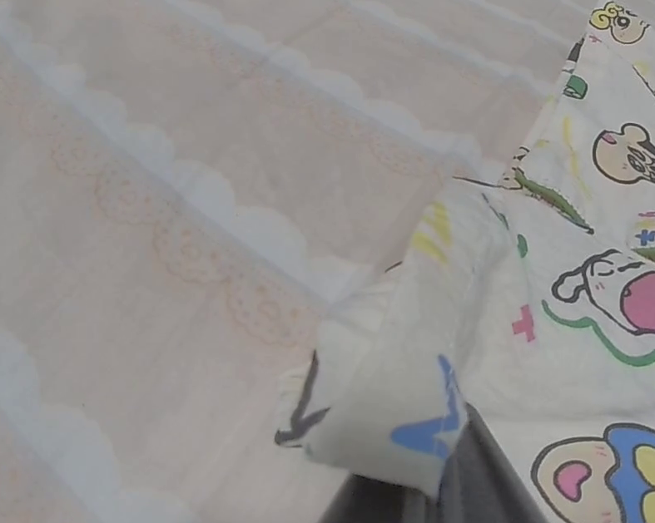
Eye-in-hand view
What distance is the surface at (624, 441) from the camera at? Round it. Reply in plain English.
9 centimeters from the camera.
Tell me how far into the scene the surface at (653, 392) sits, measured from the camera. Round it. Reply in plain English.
Depth: 9 centimeters.
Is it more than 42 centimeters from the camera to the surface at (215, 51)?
No
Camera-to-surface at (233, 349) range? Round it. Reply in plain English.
Approximately 12 centimeters.
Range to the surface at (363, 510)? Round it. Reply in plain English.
Roughly 7 centimeters from the viewpoint.
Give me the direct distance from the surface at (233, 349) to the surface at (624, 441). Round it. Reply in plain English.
Approximately 10 centimeters.
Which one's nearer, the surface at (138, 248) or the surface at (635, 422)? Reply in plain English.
The surface at (635, 422) is closest.
